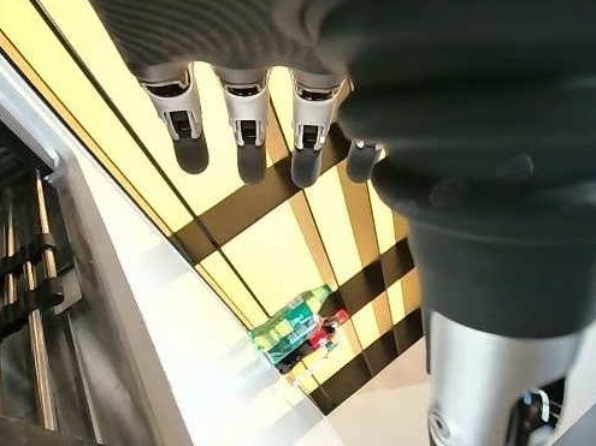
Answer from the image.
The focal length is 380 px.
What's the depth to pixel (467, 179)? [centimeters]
roughly 6.9 cm
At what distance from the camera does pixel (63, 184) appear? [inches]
roughly 17.1 in
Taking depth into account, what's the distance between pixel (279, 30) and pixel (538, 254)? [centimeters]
roughly 6.4 cm
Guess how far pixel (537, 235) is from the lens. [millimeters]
roughly 67 mm
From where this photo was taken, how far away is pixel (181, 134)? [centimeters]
roughly 15.4 cm
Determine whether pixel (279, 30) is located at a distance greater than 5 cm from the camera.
yes
